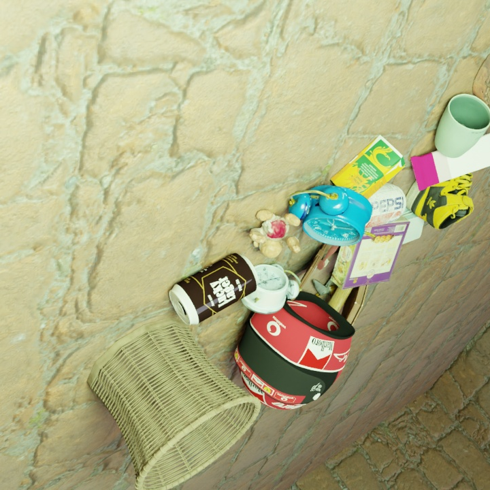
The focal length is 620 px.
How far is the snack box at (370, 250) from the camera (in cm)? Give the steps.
Opposite edges: (334, 282), (409, 222)
Real size ≈ 19.5 cm
Size in pixels = √((409 - 334)² + (282 - 222)²) = 96 px
Distance = focal length × real size / size in pixels = 620 × 19.5 / 96 = 125.9 cm
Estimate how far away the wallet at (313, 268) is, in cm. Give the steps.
Opposite edges: (329, 245), (304, 290)
Real size ≈ 9.8 cm
Size in pixels = √((329 - 304)² + (290 - 245)²) = 51 px
Distance = focal length × real size / size in pixels = 620 × 9.8 / 51 = 119.1 cm
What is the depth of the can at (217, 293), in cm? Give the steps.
Opposite edges: (174, 310), (253, 266)
Real size ≈ 14.3 cm
Size in pixels = √((253 - 174)² + (310 - 266)²) = 90 px
Distance = focal length × real size / size in pixels = 620 × 14.3 / 90 = 98.5 cm
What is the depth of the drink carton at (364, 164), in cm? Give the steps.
Opposite edges: (333, 185), (385, 138)
Real size ≈ 11.9 cm
Size in pixels = √((385 - 333)² + (185 - 138)²) = 70 px
Distance = focal length × real size / size in pixels = 620 × 11.9 / 70 = 105.4 cm
